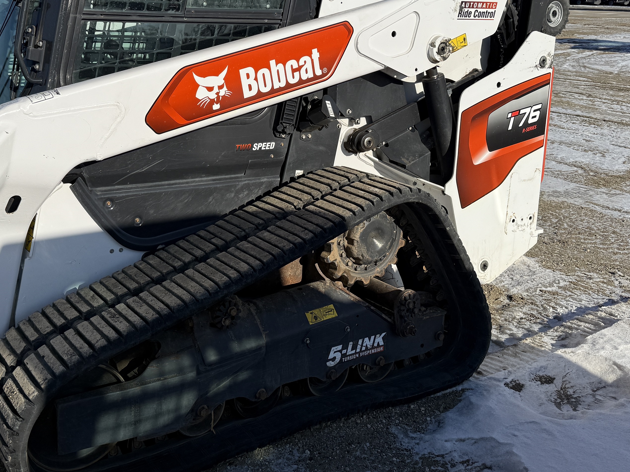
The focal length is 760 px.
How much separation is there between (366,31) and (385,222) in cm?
92

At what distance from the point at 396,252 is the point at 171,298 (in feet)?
4.52

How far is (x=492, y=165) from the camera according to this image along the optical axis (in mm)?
4287

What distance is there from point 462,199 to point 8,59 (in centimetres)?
243

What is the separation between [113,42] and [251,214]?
3.17 feet

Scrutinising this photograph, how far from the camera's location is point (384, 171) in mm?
3937

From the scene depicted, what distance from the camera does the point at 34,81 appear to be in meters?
2.95

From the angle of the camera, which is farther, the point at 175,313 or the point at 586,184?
the point at 586,184

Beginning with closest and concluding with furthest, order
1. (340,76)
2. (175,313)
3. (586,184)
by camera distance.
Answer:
(175,313) < (340,76) < (586,184)

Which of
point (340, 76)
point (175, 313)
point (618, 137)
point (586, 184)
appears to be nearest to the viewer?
point (175, 313)

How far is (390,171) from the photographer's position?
3.93 meters

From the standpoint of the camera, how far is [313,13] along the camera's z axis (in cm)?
351

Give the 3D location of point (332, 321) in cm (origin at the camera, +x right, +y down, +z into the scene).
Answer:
(7, 38, 353)

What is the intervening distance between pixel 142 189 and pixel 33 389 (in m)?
0.98

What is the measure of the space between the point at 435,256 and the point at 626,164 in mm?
5721

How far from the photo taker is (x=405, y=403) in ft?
12.6

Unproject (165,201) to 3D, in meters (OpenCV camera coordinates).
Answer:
(-0.66, -0.15, 3.32)

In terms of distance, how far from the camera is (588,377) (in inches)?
166

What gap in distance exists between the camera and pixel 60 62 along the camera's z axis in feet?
9.55

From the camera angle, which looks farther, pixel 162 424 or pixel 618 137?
pixel 618 137

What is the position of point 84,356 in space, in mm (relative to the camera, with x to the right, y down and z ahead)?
(-819, 430, 2687)

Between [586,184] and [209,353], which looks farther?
[586,184]

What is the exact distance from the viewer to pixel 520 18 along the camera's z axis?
418 centimetres
